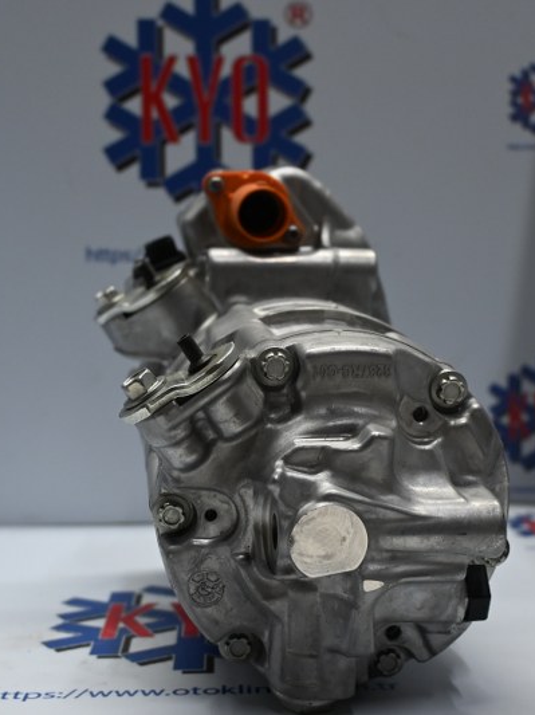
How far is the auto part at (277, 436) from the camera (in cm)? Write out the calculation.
Endpoints: (147, 242), (437, 655)
Physical span: about 21.8 cm
Span in the image = sqrt((437 - 147)^2 + (655 - 242)^2) = 505 px
Focal length: about 1070 px
Depth = focal length * physical span / span in the image = 1070 * 21.8 / 505 = 46.2 cm
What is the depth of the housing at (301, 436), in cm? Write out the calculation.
Endpoints: (150, 240), (438, 655)
Physical span: about 21.7 cm
Span in the image = sqrt((438 - 150)^2 + (655 - 240)^2) = 505 px
Depth = focal length * physical span / span in the image = 1070 * 21.7 / 505 = 46.0 cm
